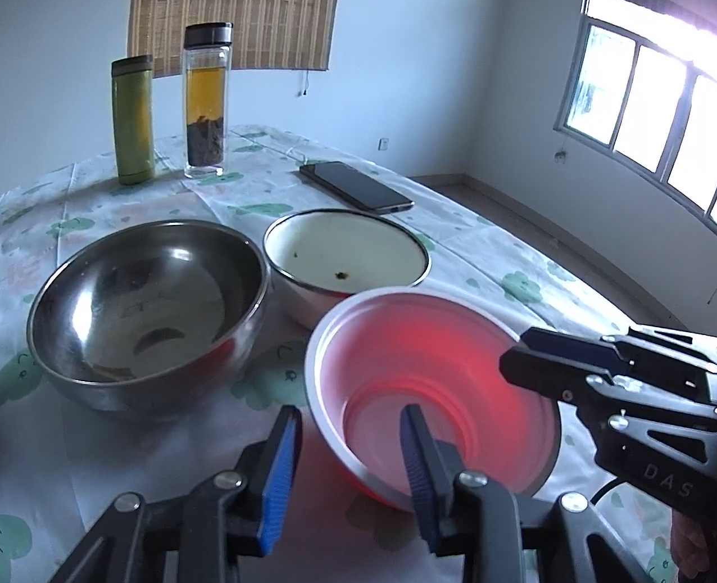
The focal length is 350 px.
Relative to the camera, the green flask near (133,121) sits at a depth of 0.347 meters.
Relative to the camera, the steel bowl near (146,309) sits at a depth of 0.178 meters.
In the real scene, the spot at (358,475) and the white enamel bowl near (345,256) are separated by 0.192 meters, point to point.
The z-distance from the camera to the spot at (399,133) is 2.466 meters.
In this image, the depth of the pink plastic bowl near (416,359) is roughly 0.178 meters.
From where the picture was taken, the black phone near (354,185) is about 0.424 meters away.
